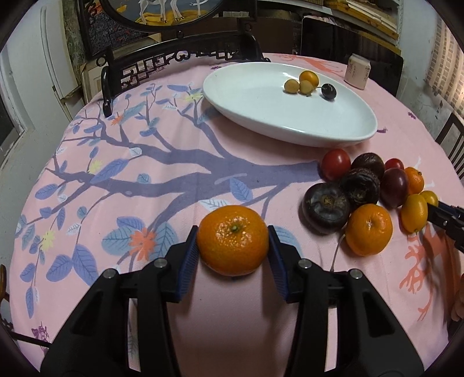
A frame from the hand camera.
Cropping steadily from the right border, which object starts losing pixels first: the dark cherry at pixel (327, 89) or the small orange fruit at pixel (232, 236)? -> the dark cherry
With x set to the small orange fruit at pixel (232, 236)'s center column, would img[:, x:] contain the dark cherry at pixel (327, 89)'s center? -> yes
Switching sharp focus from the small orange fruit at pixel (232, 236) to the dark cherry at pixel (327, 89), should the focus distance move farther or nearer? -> farther
